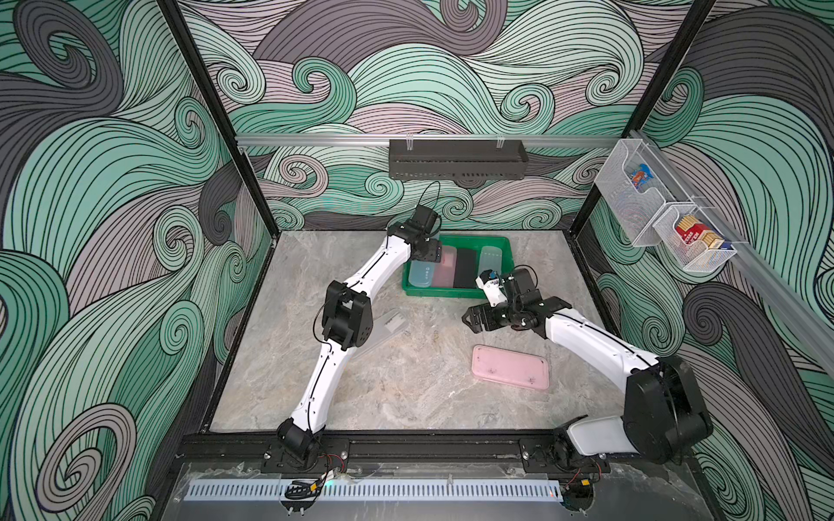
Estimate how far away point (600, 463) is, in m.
0.736
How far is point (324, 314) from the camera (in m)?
0.652
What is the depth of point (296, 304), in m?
1.027
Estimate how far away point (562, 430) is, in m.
0.656
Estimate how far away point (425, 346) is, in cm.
93.4
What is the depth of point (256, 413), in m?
0.814
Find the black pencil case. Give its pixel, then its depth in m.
(465, 267), 1.106 m
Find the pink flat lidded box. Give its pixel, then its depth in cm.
(528, 370), 85.5 cm
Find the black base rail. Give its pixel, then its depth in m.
(343, 455), 0.743 m
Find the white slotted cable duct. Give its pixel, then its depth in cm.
(532, 489), 71.1 cm
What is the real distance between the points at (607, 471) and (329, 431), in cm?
66.4
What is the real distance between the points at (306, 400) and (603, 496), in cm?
69.1
